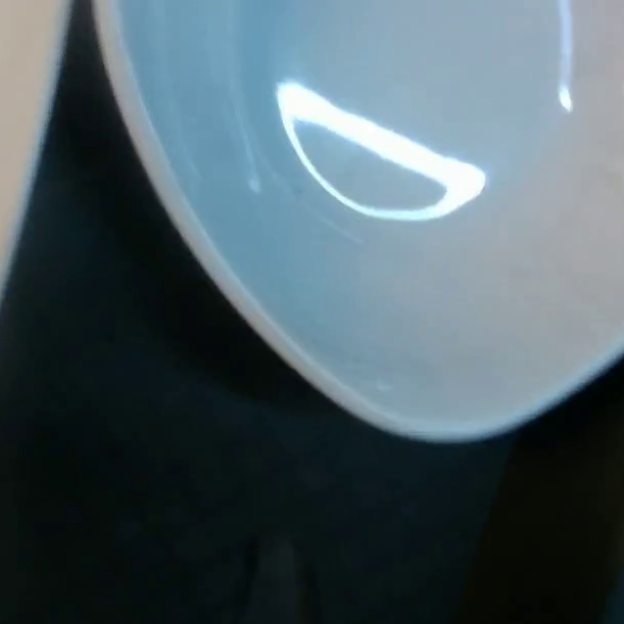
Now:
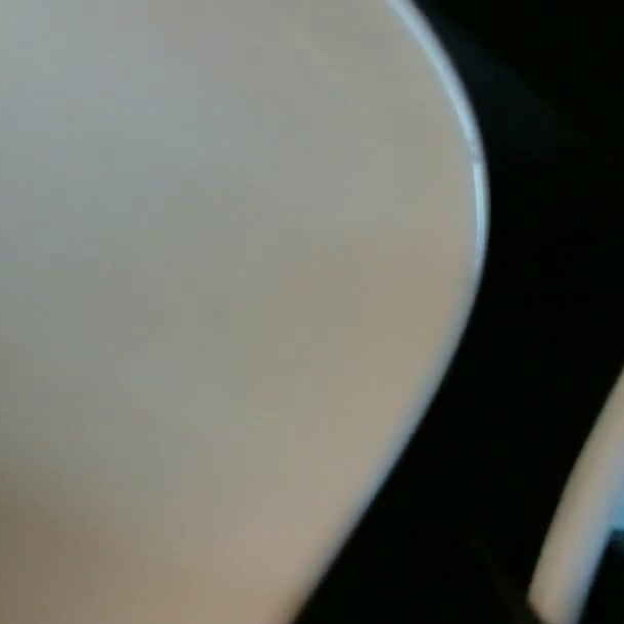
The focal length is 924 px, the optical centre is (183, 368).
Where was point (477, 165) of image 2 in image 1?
out of view
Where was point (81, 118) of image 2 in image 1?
out of view
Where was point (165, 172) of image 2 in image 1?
out of view
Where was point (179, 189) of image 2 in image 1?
out of view
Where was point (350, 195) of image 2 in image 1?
out of view
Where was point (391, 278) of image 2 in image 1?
out of view
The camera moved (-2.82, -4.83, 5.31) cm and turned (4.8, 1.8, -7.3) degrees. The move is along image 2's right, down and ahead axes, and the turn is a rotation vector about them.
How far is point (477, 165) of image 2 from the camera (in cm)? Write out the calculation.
Match in image 1: out of view, so can't triangulate
Depth by eye ~ 12.3 cm
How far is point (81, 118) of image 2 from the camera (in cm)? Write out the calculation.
Match in image 1: out of view, so can't triangulate
Depth by eye ~ 10.8 cm
